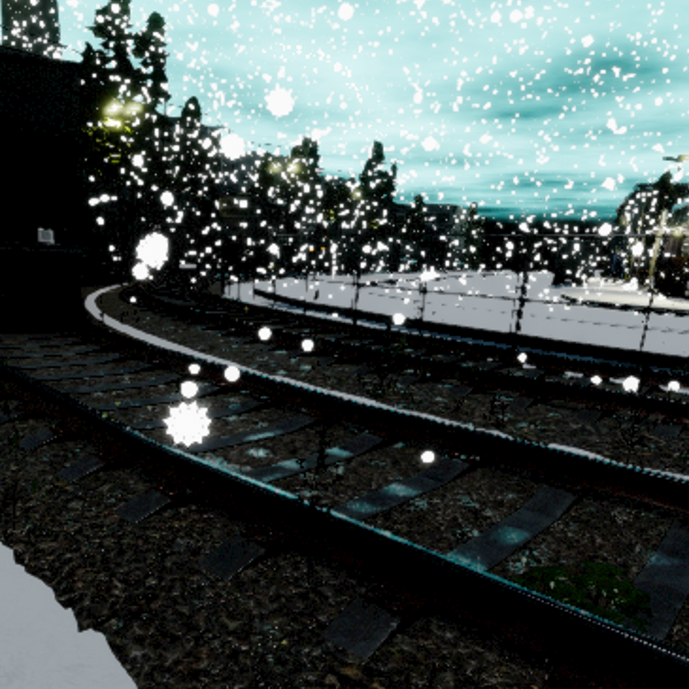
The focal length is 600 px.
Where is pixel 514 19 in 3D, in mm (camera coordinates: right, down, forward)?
(2317, -4534, 9818)

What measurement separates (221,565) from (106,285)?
2489cm

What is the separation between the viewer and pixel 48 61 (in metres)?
9.94

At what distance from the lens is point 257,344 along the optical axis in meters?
10.3

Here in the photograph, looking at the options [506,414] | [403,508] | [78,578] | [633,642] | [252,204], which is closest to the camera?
[633,642]

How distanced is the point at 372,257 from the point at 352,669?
212ft

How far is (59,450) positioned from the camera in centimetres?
416

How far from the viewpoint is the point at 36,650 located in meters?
2.15

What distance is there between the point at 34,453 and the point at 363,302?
1775cm

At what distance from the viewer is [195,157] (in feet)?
186

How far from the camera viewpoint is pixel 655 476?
4.01 metres

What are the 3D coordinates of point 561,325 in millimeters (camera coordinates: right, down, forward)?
(5510, -333, 16874)

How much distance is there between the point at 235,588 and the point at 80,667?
2.46 feet

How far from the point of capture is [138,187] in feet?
118

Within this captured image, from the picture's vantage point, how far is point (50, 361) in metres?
7.61

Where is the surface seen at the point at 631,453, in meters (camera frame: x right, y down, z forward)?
(2.50, 1.02, 5.66)

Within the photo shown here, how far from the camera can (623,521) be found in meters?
3.82

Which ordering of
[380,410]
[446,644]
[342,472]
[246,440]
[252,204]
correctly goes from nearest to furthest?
1. [446,644]
2. [342,472]
3. [246,440]
4. [380,410]
5. [252,204]

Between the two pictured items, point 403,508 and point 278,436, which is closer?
point 403,508

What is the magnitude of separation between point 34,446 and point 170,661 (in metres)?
2.66

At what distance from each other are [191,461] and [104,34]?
4165 cm

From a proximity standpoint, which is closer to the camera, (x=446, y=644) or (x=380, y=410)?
(x=446, y=644)

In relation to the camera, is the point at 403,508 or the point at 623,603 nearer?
the point at 623,603
